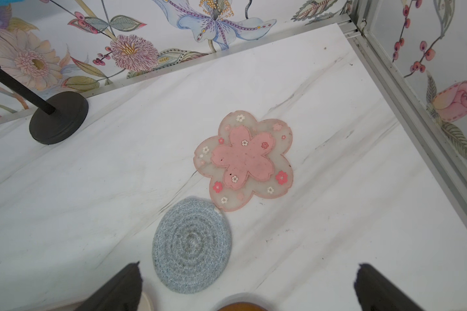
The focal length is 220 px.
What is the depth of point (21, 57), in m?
0.413
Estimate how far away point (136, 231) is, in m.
0.307
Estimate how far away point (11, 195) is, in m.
0.374
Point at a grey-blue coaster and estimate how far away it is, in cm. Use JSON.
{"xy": [191, 243], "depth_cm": 28.3}
